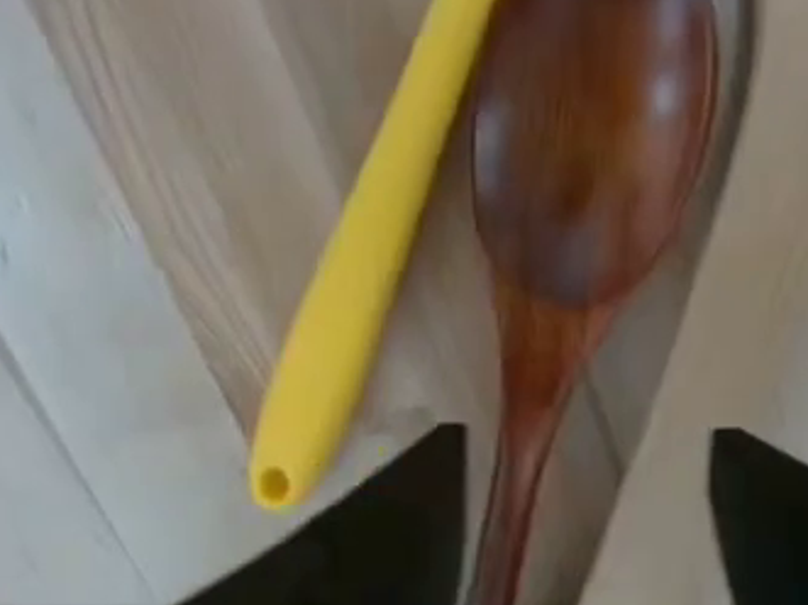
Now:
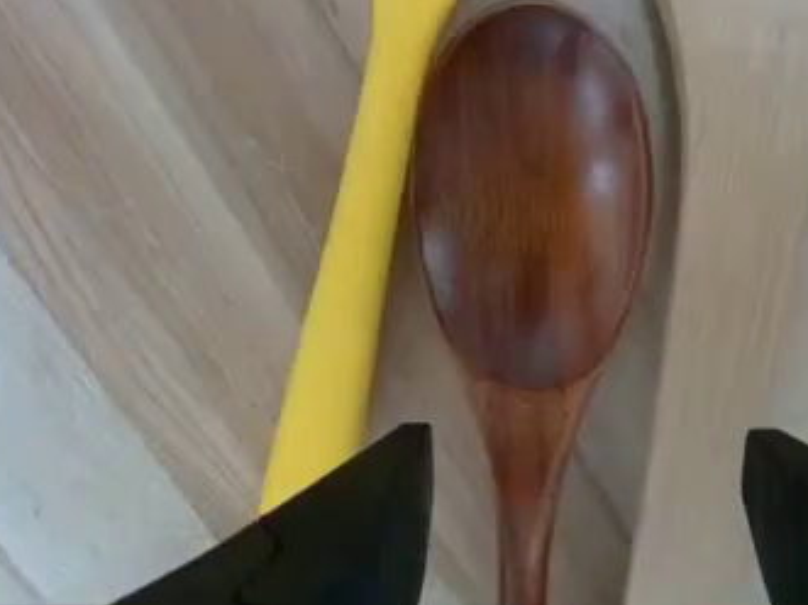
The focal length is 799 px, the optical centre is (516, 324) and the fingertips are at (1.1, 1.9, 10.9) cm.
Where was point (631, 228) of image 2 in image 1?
[683, 158]
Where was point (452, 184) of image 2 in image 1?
[515, 82]
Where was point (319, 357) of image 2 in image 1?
[356, 239]
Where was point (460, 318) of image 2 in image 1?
[498, 221]
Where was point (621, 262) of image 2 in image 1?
[667, 190]
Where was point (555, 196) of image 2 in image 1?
[613, 112]
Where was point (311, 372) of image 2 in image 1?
[344, 253]
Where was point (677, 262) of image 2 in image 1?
[722, 201]
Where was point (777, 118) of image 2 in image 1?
out of view
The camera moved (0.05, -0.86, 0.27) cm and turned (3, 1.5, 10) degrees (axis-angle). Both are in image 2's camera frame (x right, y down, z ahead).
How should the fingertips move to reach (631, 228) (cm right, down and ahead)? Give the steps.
Match in image 1: (683, 158)
Lens distortion: small
With the camera's turn undone = (683, 158) rotated by (-3, -1.5, -10) degrees = (633, 178)
Disparity in y = 178 - 228 = -50 px
Pixels from centre = 178 - 324 = -146 px
Depth = (focal length × move down - pixels from centre × move ahead) / disparity = (799 × (-0.86) - (-146) × 0.27) / (-50) = (-687.14 - (-39.42)) / (-50) = -647.72 / (-50) = 13.0 cm
Right of the camera = (x - centre x) × depth / focal length = (631 - 516) × 13.0 / 799 = 1.9 cm
Down from the camera = (y - centre y) × depth / focal length = (228 - 324) × 13.0 / 799 = -1.6 cm
Offset = (right, down, depth) - fingertips = (1.9, -1.6, 13.0) - (1.1, 1.9, 10.9) = (0.8, -3.5, 2.1) cm
Between the fingers? no
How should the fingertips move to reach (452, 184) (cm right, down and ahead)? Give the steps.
Match in image 1: (515, 82)
Lens distortion: small
With the camera's turn undone = (515, 82) rotated by (-3, -1.5, -10) degrees = (456, 132)
Disparity in y = 132 - 184 = -52 px
Pixels from centre = 132 - 324 = -192 px
Depth = (focal length × move down - pixels from centre × move ahead) / disparity = (799 × (-0.86) - (-192) × 0.27) / (-52) = (-687.14 - (-51.84)) / (-52) = -635.3 / (-52) = 12.2 cm
Right of the camera = (x - centre x) × depth / focal length = (452 - 516) × 12.2 / 799 = -1.0 cm
Down from the camera = (y - centre y) × depth / focal length = (184 - 324) × 12.2 / 799 = -2.1 cm
Offset = (right, down, depth) - fingertips = (-1.0, -2.1, 12.2) - (1.1, 1.9, 10.9) = (-2.1, -4.0, 1.3) cm
Between the fingers? no
